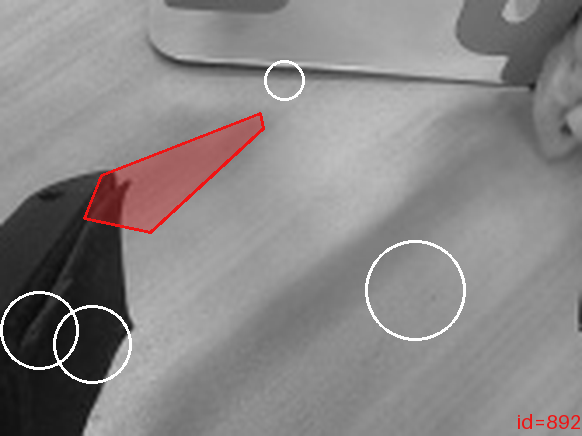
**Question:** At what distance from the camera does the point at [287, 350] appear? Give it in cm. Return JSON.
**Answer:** {"estimate_cm": 14.0}

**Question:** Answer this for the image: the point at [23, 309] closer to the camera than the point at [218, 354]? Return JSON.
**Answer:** {"estimate": true}

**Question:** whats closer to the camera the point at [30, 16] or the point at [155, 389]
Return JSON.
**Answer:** {"estimate": "point at [155, 389]"}

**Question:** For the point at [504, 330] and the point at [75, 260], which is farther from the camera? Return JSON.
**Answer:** {"estimate": "point at [504, 330]"}

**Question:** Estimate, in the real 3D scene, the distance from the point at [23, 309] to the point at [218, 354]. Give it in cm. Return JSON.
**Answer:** {"estimate_cm": 7.2}

